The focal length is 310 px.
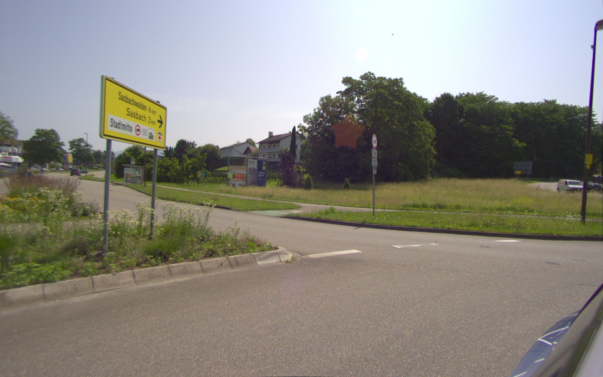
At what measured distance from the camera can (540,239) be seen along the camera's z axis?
947 centimetres

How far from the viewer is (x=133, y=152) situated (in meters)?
68.5

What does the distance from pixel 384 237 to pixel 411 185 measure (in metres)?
35.9

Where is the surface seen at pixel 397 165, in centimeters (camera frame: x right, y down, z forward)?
(1835, -348, 5704)

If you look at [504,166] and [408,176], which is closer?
[408,176]

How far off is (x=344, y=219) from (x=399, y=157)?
46847mm

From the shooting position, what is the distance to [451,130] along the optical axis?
79.9 metres

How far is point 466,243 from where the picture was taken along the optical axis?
8.24m

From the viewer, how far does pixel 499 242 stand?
8601mm

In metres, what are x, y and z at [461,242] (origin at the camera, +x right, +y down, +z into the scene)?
(4.42, 1.49, 8.40)

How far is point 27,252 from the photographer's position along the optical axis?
5.28 metres

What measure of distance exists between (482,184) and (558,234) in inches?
1592

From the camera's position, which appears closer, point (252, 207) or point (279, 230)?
point (279, 230)

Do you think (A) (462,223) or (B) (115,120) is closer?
(B) (115,120)

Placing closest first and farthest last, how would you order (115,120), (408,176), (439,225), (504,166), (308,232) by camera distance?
(115,120) → (308,232) → (439,225) → (408,176) → (504,166)

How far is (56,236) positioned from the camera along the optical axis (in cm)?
667

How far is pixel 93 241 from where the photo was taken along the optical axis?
19.3 feet

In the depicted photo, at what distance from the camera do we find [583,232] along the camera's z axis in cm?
1006

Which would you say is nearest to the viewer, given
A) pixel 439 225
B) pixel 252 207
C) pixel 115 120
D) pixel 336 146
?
pixel 115 120

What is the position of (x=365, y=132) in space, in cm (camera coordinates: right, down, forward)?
(1310, -972, 5977)

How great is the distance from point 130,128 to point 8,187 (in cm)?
734

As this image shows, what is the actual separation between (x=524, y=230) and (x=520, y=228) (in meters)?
0.50

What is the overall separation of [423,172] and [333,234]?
51507 millimetres
